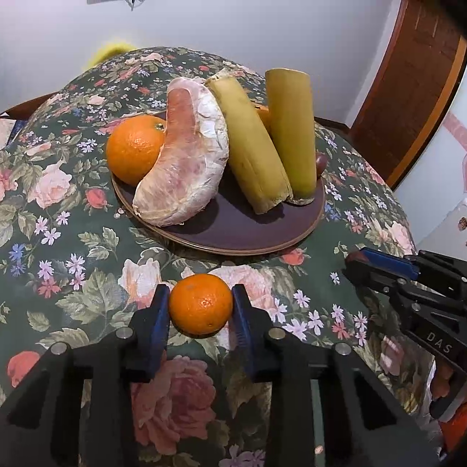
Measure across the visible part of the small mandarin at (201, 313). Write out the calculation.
Actual span ≈ 3.3 cm
Edges: (201, 273), (201, 338)
Span in pixels = 338 - 273 = 65 px
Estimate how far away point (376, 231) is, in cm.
18.8
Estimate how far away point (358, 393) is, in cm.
4.6
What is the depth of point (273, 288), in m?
0.135
